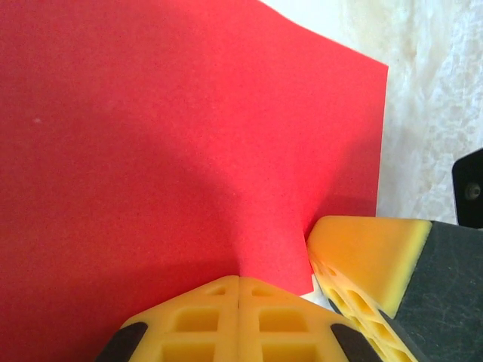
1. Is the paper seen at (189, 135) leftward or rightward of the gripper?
left
